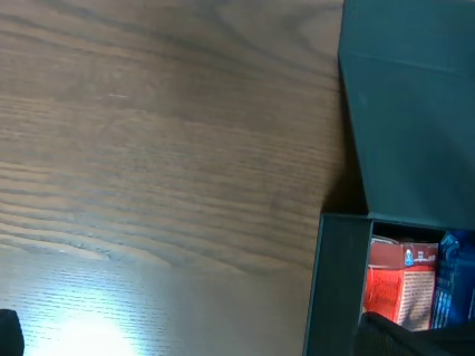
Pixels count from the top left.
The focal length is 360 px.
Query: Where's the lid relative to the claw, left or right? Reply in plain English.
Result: Right, judging by the image.
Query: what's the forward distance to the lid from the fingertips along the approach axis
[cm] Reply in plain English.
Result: Around 26.3 centimeters to go.
